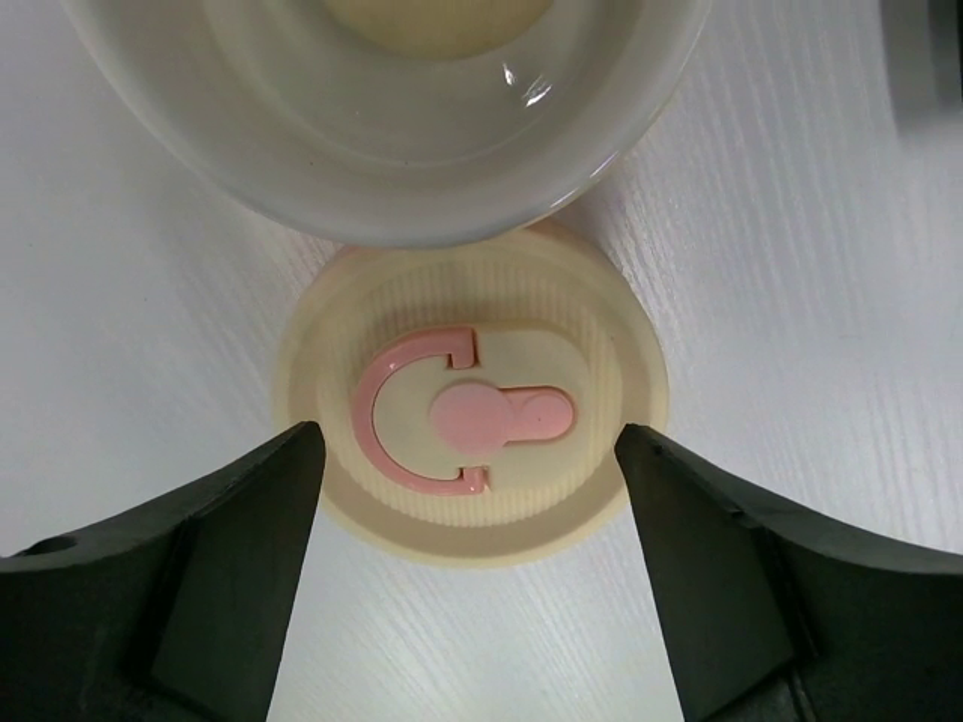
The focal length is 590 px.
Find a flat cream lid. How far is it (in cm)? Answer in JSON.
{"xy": [602, 376], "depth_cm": 16.9}
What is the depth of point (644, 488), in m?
0.134
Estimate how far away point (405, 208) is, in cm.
10.8
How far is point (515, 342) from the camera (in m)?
0.163
